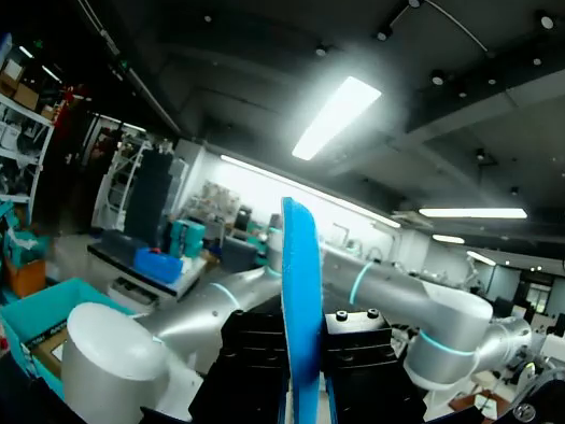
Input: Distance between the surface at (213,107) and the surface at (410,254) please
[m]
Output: 5.63
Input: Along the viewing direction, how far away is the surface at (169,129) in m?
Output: 4.82
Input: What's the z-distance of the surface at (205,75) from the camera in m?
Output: 3.13
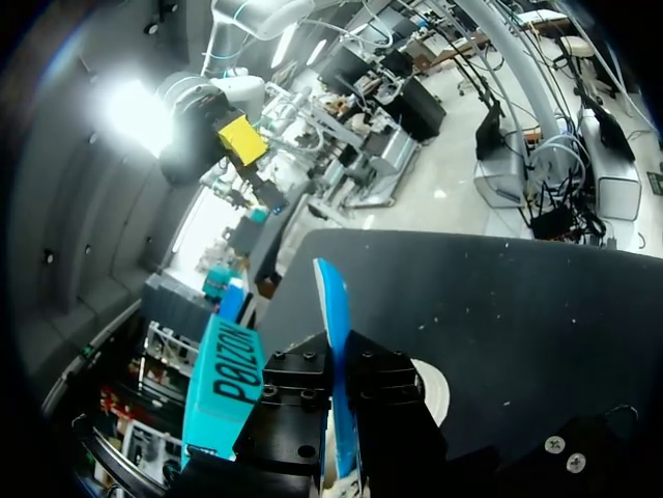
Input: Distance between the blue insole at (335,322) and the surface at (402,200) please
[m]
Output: 1.72
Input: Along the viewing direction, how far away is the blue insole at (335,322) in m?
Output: 0.10
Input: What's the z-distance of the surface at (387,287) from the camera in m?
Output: 0.28
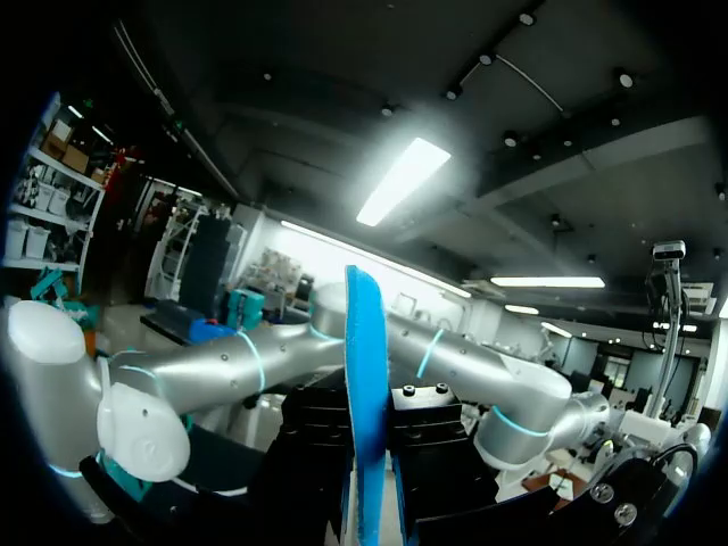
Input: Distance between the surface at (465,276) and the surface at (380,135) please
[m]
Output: 3.77
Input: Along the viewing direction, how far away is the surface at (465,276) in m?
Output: 5.17
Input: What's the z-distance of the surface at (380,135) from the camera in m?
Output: 2.44
